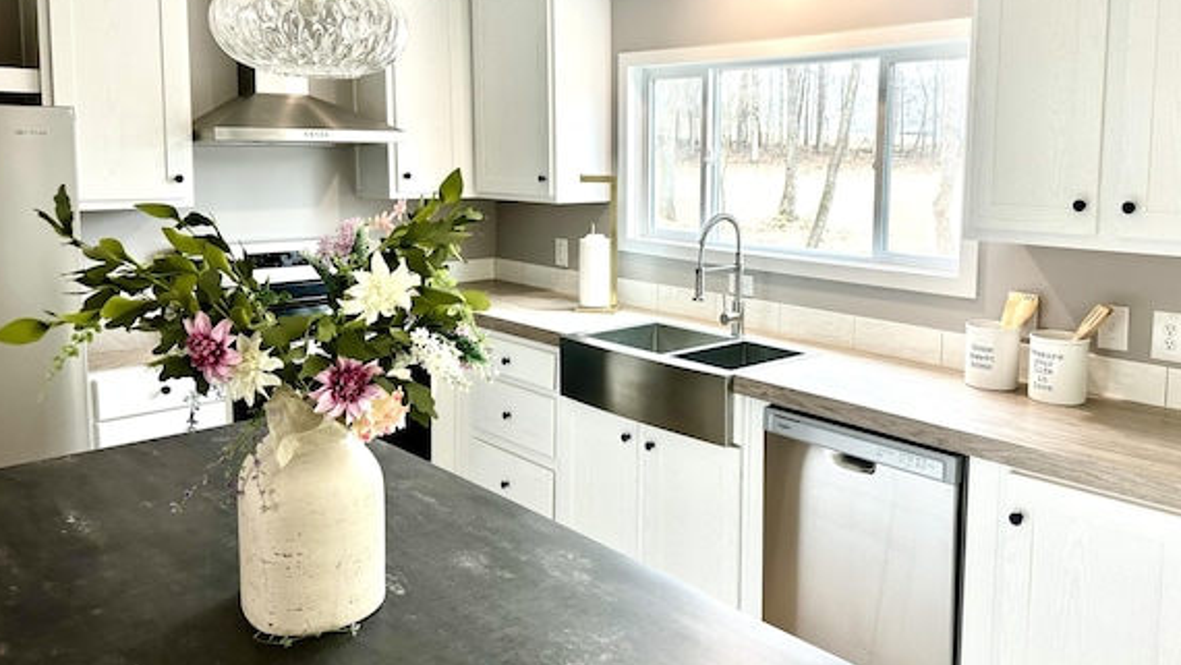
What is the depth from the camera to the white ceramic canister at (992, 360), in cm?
255.1
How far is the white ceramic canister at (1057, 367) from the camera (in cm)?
240.6
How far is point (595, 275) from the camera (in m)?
3.73
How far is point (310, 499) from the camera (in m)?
1.28
